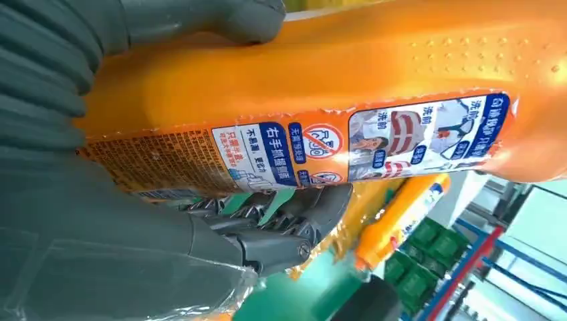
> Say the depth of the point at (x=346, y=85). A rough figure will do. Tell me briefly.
93 mm from the camera.
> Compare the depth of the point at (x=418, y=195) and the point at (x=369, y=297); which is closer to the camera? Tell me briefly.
The point at (x=418, y=195), it seems.
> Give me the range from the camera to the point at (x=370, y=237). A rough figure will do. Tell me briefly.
The point at (x=370, y=237) sits about 584 mm away.
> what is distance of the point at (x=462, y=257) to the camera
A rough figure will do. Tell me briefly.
The camera is 2607 mm from the point at (x=462, y=257).
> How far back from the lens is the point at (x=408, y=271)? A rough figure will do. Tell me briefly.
The depth is 2563 mm.
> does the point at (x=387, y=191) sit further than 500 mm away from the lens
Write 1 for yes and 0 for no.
1
